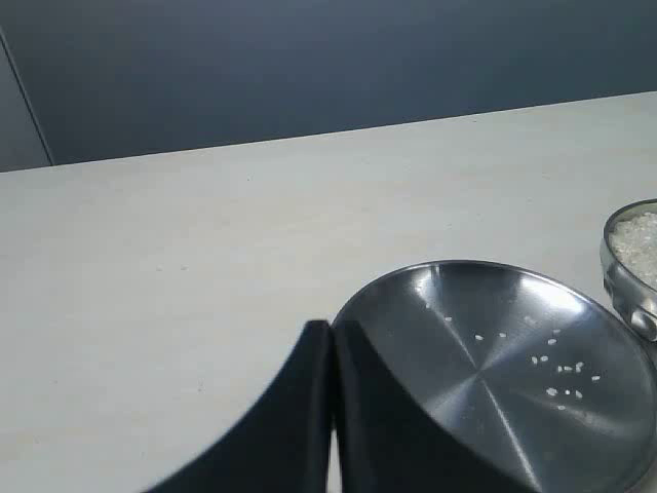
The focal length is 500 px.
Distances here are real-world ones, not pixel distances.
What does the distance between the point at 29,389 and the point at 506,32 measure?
805mm

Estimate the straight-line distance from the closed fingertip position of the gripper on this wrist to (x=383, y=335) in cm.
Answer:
24.6

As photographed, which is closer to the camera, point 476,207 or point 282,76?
point 476,207

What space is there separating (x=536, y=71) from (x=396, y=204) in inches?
20.04

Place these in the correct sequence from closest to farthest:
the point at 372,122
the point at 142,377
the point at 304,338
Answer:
the point at 304,338, the point at 142,377, the point at 372,122

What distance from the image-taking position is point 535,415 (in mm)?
303

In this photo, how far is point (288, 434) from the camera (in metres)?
0.07

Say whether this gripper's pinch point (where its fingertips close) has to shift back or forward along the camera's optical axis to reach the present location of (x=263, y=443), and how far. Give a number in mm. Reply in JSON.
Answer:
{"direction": "back", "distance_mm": 50}

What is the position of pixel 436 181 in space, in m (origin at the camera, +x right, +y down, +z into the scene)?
(0.121, -0.047, 0.557)

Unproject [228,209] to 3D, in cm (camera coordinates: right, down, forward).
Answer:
(-10.4, -1.6, 53.3)

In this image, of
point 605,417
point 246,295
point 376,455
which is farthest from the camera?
point 246,295

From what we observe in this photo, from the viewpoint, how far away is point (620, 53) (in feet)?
2.86

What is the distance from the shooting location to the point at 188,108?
32.42 inches

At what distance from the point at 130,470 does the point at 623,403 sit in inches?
11.36

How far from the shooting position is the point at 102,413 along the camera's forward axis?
0.33m

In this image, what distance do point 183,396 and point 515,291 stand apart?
0.819ft

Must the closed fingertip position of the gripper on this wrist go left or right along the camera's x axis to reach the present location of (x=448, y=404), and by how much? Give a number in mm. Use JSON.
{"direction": "right", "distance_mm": 73}

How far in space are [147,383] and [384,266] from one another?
20.7cm

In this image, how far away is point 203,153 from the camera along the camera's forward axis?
65.9 centimetres

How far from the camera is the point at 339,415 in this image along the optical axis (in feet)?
0.31

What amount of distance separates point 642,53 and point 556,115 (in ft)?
1.08

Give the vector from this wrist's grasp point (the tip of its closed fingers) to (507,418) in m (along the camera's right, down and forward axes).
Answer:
(0.106, 0.084, 0.184)

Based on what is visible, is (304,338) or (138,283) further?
(138,283)

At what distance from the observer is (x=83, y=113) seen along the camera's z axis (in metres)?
0.81

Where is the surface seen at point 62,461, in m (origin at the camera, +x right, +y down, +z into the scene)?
(-0.154, 0.139, 0.298)

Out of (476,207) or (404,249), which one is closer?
(404,249)

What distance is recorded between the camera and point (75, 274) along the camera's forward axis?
17.77 inches
